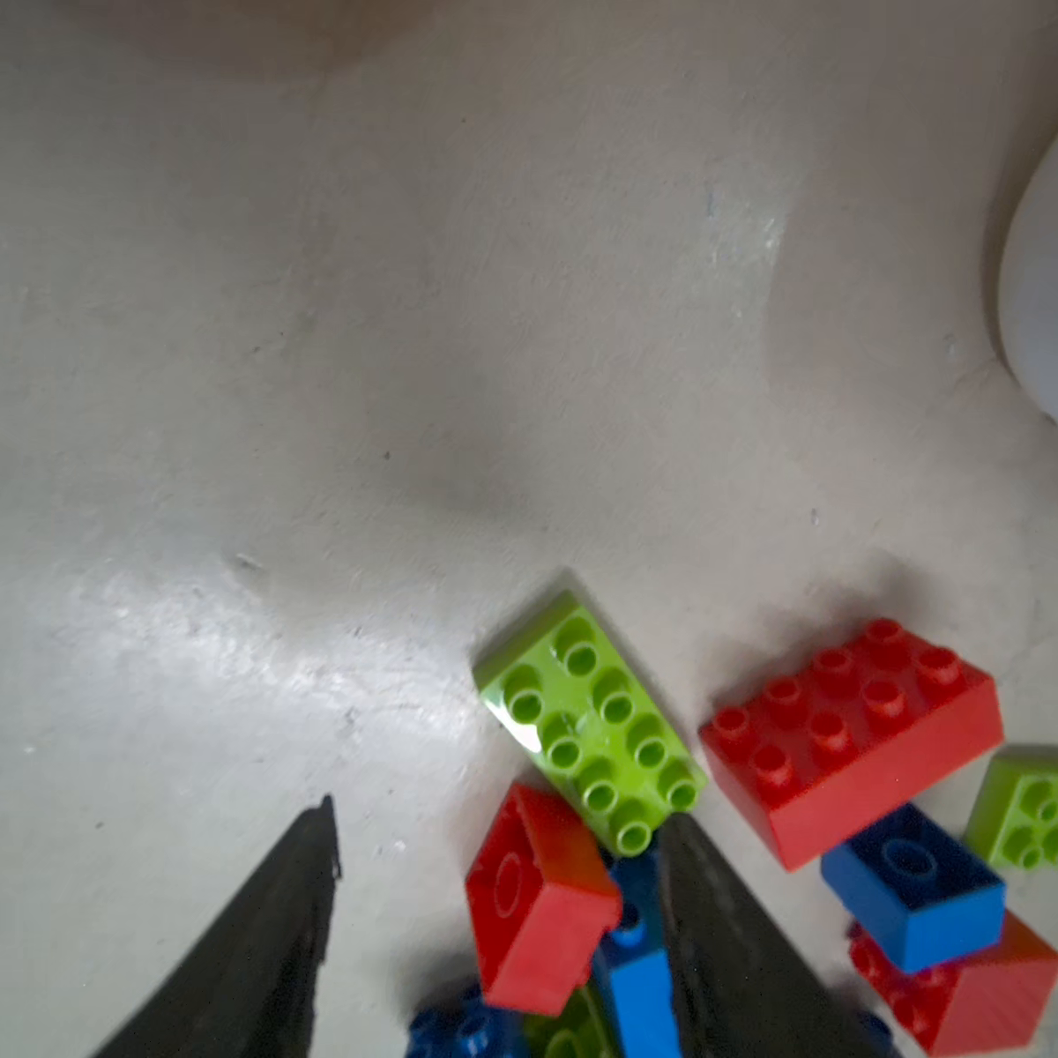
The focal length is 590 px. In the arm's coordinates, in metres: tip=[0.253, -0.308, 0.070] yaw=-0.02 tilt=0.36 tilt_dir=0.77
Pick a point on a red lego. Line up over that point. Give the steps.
Red lego: pixel (857, 733)
Going straight down, the gripper lands at: (449, 683)
Offset right in the picture: about 0.097 m
Offset up in the picture: about -0.012 m
Picture right, in the arm's axes = (cos(yaw), sin(yaw)) = (cos(-0.02), sin(-0.02)) = (1.000, -0.020)
Picture up, in the arm's axes = (-sin(yaw), cos(yaw)) = (0.020, 1.000)
Move = offset right * picture right + offset up * picture up = 0.097 * (1.000, -0.020) + (-0.012) * (0.020, 1.000) = (0.097, -0.014) m
Target = tip + move = (0.253, -0.308) + (0.097, -0.014) = (0.350, -0.322) m
Distance to move = sqrt(0.097^2 + (-0.014)^2) = 0.098 m
Lined up to begin with (within 0.02 m)? 0.098 >= 0.02, so no
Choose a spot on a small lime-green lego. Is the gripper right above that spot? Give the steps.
Small lime-green lego: pixel (562, 692)
Going straight down, the gripper lands at: (449, 683)
Offset right in the picture: about 0.026 m
Offset up in the picture: about 0.000 m
Picture right, in the arm's axes = (cos(yaw), sin(yaw)) = (cos(-0.02), sin(-0.02)) = (1.000, -0.020)
Picture up, in the arm's axes = (-sin(yaw), cos(yaw)) = (0.020, 1.000)
Move = offset right * picture right + offset up * picture up = 0.026 * (1.000, -0.020) + 0.000 * (0.020, 1.000) = (0.026, -0.001) m
Target = tip + move = (0.253, -0.308) + (0.026, -0.001) = (0.279, -0.309) m
Distance to move = sqrt(0.026^2 + (-0.001)^2) = 0.026 m
Lined up (within 0.02 m)? 0.026 >= 0.02, so no
